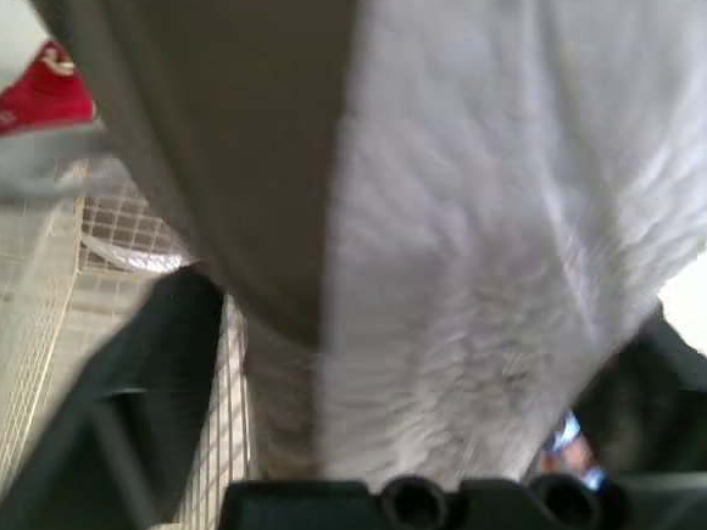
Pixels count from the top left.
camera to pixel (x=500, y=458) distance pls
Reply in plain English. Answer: Pixel (x=500, y=458) sits 7.9 cm from the camera.
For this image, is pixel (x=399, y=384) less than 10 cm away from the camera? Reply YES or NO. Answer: YES
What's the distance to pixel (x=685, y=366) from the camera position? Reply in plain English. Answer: Pixel (x=685, y=366) is at a depth of 6.7 cm.
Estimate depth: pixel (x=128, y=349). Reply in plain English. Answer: Pixel (x=128, y=349) is at a depth of 6.8 cm.
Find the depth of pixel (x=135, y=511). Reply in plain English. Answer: From the look of it, pixel (x=135, y=511) is 6.7 cm from the camera.
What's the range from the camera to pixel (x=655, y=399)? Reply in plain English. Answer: The depth of pixel (x=655, y=399) is 7.0 cm.
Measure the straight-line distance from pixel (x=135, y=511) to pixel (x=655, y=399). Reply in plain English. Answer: The straight-line distance between pixel (x=135, y=511) and pixel (x=655, y=399) is 7.6 cm.
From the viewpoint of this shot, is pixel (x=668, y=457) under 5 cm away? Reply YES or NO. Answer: NO
